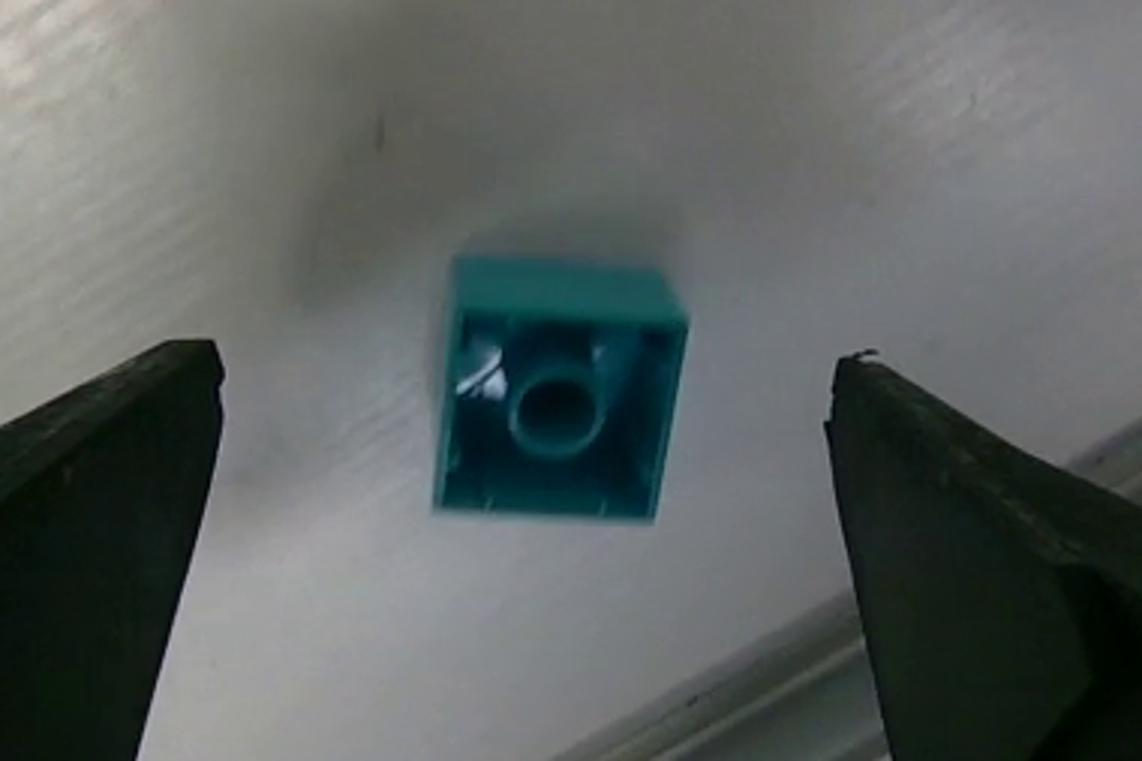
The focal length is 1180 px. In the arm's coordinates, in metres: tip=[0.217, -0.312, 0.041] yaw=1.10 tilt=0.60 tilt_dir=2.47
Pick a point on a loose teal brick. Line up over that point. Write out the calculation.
Loose teal brick: at (560, 428)
Where the gripper would land: (510, 351)
Gap right in the picture: about 0.006 m
Gap up in the picture: about -0.012 m
Picture right, in the arm's axes = (cos(yaw), sin(yaw)) = (cos(1.10), sin(1.10)) = (0.454, 0.891)
Picture up, in the arm's axes = (-sin(yaw), cos(yaw)) = (-0.891, 0.454)
Move = gap right * picture right + gap up * picture up = 0.006 * (0.454, 0.891) + (-0.012) * (-0.891, 0.454) = (0.013, 0.000) m
Target = tip + move = (0.217, -0.312) + (0.013, 0.000) = (0.230, -0.312) m
Distance to move = sqrt(0.013^2 + 0.000^2) = 0.013 m
Lined up before the move (within 0.02 m)? 0.013 < 0.02, so yes
